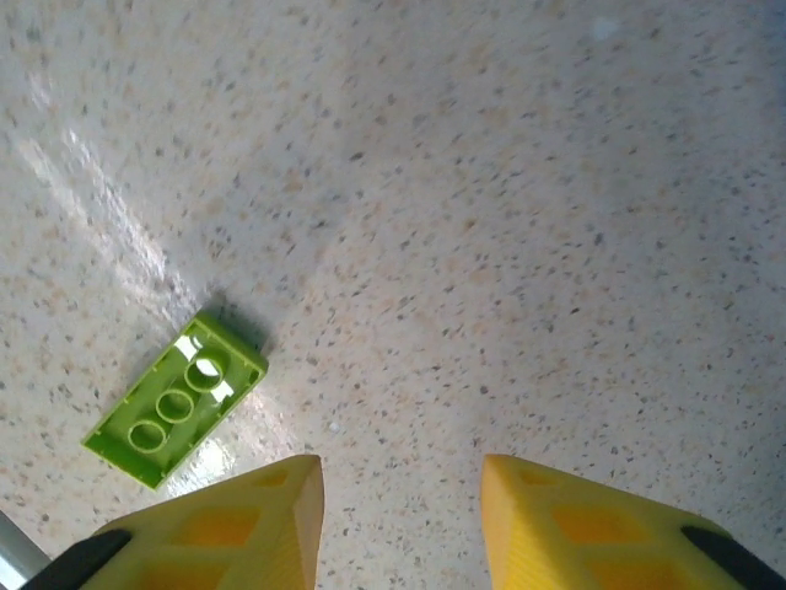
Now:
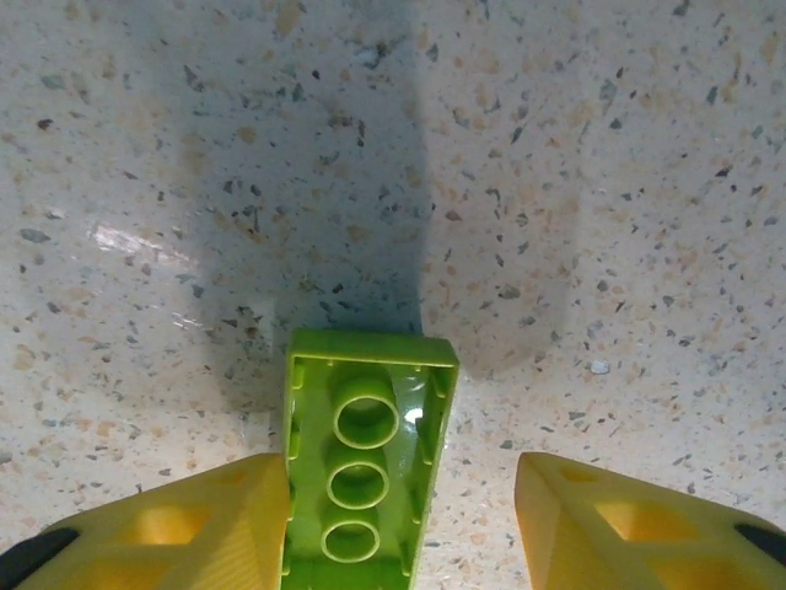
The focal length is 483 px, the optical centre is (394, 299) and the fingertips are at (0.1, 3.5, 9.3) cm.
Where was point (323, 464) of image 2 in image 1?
[162, 386]
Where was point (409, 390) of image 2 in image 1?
[235, 373]
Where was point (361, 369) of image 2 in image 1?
[219, 348]
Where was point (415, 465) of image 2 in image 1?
[210, 415]
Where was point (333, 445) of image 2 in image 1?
[177, 378]
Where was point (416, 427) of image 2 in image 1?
[224, 395]
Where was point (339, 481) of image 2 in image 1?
[166, 400]
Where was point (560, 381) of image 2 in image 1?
[310, 422]
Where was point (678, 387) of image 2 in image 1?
[367, 464]
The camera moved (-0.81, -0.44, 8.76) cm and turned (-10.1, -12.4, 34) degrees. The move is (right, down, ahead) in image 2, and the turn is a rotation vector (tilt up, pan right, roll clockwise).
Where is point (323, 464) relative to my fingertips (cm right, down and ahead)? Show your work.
Match in image 1: (162, 386)
Lens distortion: small
Corrected for the turn = (162, 386) rotated by (10.1, 12.4, -34) degrees = (335, 377)
Parallax in y = 377 - 464 = -87 px
Pixels from centre = 377 - 299 = 78 px
Depth = (focal length · move down - pixels from centre · move ahead) / parallax = (483 · (-0.44) - 78 · 8.76) / (-87) = (-212.52 - 683.28) / (-87) = -895.8 / (-87) = 10.3 cm
Right of the camera = (x - centre x) · depth / focal length = (323 - 394) · 10.3 / 483 = -1.5 cm
Down from the camera = (y - centre y) · depth / focal length = (464 - 299) · 10.3 / 483 = 3.5 cm
Offset = (right, down, depth) - fingertips = (-1.5, 3.5, 10.3) - (0.1, 3.5, 9.3) = (-1.6, 0.0, 1.0) cm
Would closing now pinch that exact spot? maybe
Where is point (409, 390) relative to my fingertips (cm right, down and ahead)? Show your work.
Match in image 1: (235, 373)
Lens distortion: small
Corrected for the turn = (235, 373) rotated by (10.1, 12.4, -34) degrees = (381, 333)
Parallax in y = 333 - 390 = -57 px
Pixels from centre = 333 - 299 = 34 px
Depth = (focal length · move down - pixels from centre · move ahead) / parallax = (483 · (-0.44) - 34 · 8.76) / (-57) = (-212.52 - 297.84) / (-57) = -510.36 / (-57) = 9.0 cm
Right of the camera = (x - centre x) · depth / focal length = (409 - 394) · 9.0 / 483 = 0.3 cm
Down from the camera = (y - centre y) · depth / focal length = (390 - 299) · 9.0 / 483 = 1.7 cm
Offset = (right, down, depth) - fingertips = (0.3, 1.7, 9.0) - (0.1, 3.5, 9.3) = (0.2, -1.8, -0.3) cm
Would closing now pinch that exact spot? maybe
